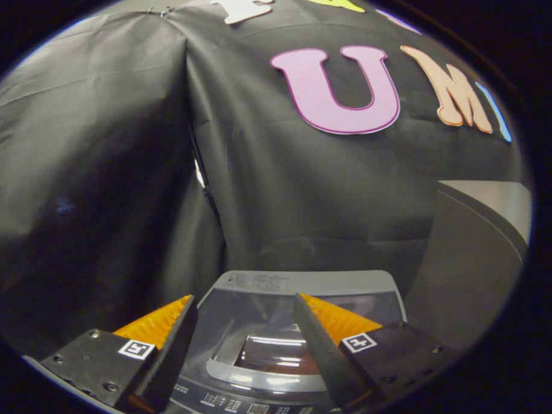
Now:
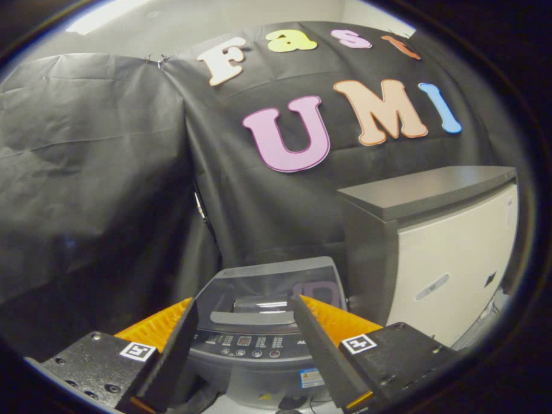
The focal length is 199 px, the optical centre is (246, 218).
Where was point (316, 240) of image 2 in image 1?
[362, 236]
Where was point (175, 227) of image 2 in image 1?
[155, 206]
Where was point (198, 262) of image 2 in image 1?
[192, 253]
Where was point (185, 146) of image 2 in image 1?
[182, 87]
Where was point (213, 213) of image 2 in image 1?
[218, 181]
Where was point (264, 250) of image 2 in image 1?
[283, 240]
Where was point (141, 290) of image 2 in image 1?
[107, 305]
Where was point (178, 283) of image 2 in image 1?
[163, 284]
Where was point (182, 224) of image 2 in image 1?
[168, 201]
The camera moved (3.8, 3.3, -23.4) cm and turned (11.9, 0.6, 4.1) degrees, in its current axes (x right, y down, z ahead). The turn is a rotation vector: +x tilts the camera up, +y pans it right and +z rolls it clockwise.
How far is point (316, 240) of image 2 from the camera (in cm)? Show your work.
Match in image 1: (362, 236)
Lens distortion: too large to triangulate
Depth ≈ 67.5 cm
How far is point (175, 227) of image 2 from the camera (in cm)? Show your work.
Match in image 1: (155, 206)
Lens distortion: too large to triangulate
Depth ≈ 62.7 cm
